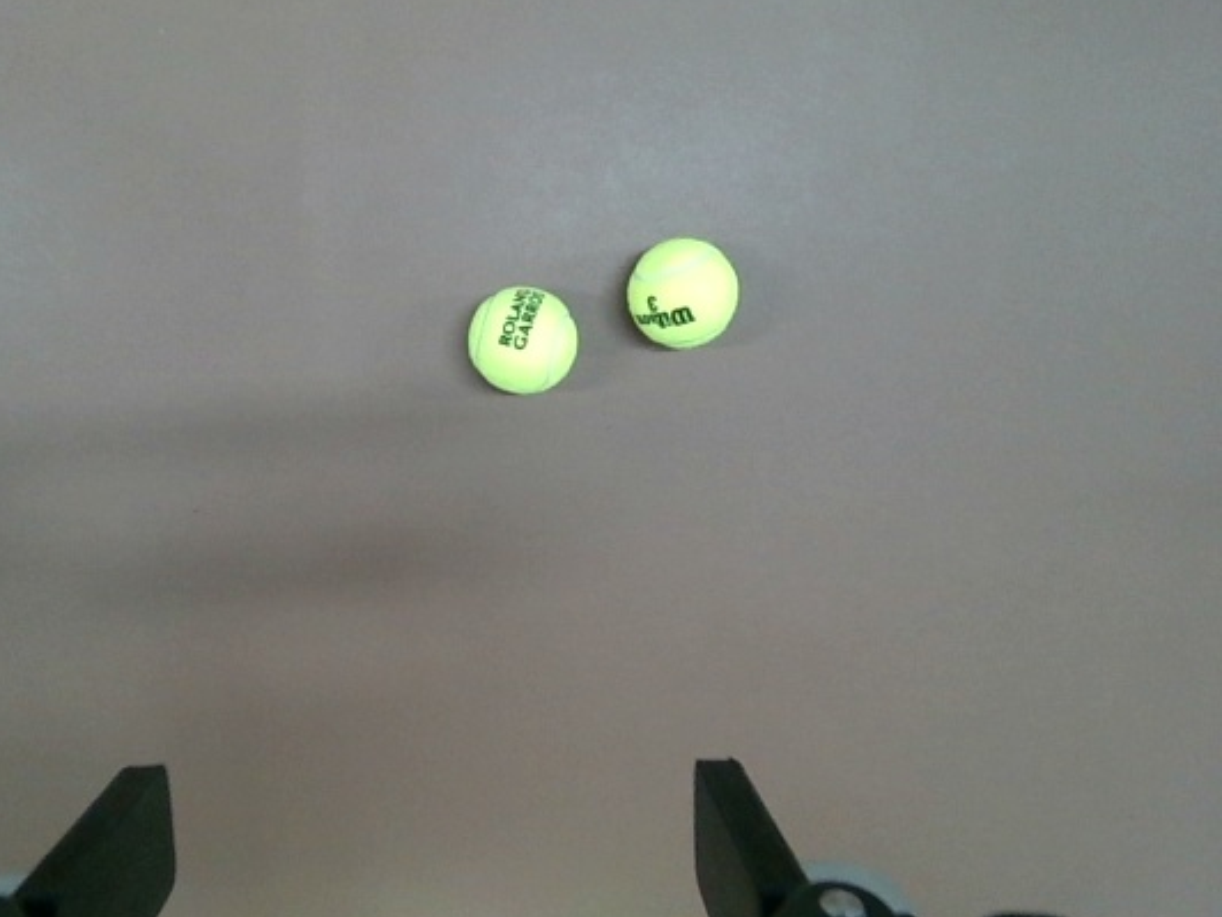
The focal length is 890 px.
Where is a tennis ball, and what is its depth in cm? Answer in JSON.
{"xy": [683, 279], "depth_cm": 53.2}
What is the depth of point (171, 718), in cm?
65.8
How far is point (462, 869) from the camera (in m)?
0.679
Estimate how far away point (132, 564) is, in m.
0.635
